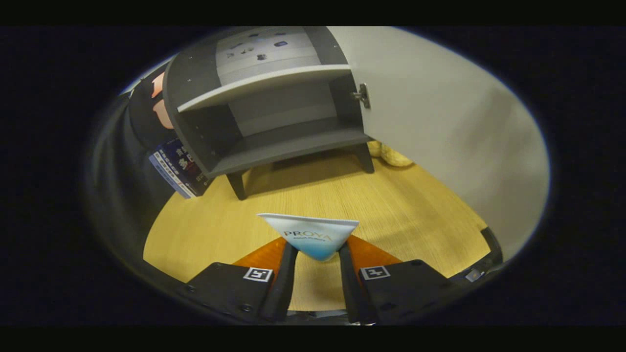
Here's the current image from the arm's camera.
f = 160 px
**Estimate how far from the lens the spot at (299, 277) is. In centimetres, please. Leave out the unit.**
14.4

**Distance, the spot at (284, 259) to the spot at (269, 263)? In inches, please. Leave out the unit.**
0.4

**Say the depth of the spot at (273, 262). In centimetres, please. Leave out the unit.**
9.0

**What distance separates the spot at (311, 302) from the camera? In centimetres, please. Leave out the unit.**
12.0

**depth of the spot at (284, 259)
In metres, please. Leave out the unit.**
0.095

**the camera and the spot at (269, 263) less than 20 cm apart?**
yes

